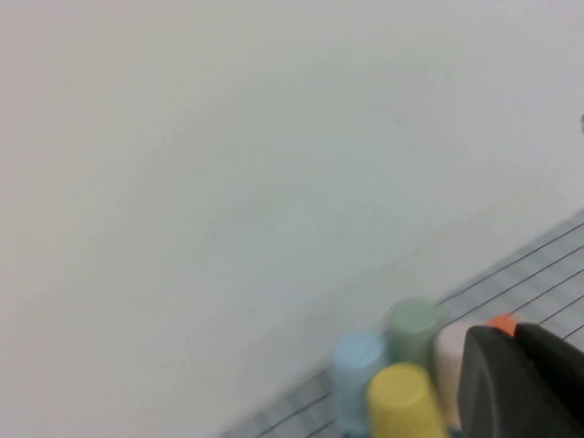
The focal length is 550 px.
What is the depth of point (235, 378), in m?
0.745
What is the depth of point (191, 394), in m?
0.718
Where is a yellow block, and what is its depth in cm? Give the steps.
Position in the image: (404, 411)
Edge pixels: (368, 400), (436, 400)
Span in the image = 436 - 368 = 68 px
True span ~ 6.7 cm
Depth = focal length * true span / span in the image = 550 * 6.7 / 68 = 54.2 cm
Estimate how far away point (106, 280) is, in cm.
60.6
